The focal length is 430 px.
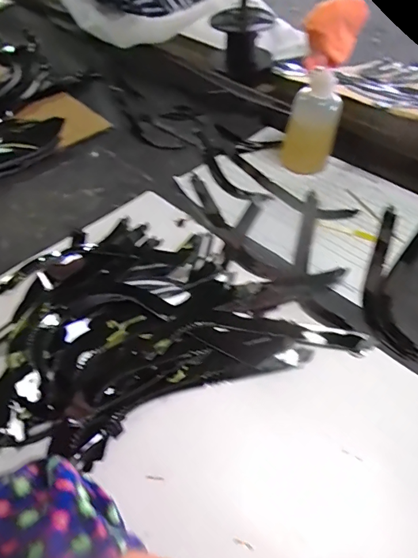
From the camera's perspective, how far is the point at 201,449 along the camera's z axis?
0.34m

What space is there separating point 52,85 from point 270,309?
571 mm

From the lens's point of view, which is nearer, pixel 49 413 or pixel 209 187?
pixel 49 413

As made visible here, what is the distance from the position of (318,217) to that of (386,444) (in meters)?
0.27

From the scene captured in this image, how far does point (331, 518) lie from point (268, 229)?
1.001 ft

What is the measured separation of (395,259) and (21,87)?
0.62m

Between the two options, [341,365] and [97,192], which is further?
[97,192]

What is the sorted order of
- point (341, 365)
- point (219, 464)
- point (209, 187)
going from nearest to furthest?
1. point (219, 464)
2. point (341, 365)
3. point (209, 187)

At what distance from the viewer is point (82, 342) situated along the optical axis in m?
0.37

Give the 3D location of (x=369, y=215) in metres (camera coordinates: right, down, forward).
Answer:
(0.195, -0.077, 0.523)

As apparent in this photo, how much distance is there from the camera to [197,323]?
0.40m

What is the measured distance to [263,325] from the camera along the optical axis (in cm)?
41.1

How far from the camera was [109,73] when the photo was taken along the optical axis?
0.76 meters

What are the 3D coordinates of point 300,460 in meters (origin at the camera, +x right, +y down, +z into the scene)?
(0.070, 0.140, 0.332)

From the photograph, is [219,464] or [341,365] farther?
[341,365]

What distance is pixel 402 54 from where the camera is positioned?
2.965 ft

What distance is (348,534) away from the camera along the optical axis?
292 mm

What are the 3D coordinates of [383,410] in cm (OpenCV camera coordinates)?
(14.4, 10.8, 35.5)

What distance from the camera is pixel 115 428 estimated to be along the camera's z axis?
1.117 feet

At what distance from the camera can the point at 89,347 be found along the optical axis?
0.37m

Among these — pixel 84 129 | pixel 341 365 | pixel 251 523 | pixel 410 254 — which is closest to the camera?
pixel 251 523

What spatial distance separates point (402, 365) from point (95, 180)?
0.42m

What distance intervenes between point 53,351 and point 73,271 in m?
0.09
